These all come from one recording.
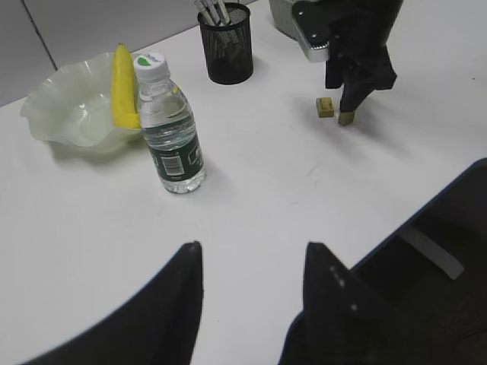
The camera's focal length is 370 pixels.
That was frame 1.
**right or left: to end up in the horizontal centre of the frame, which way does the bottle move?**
Right.

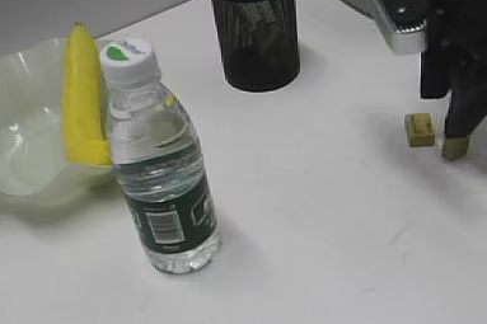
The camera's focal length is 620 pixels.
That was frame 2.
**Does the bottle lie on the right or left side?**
Left.

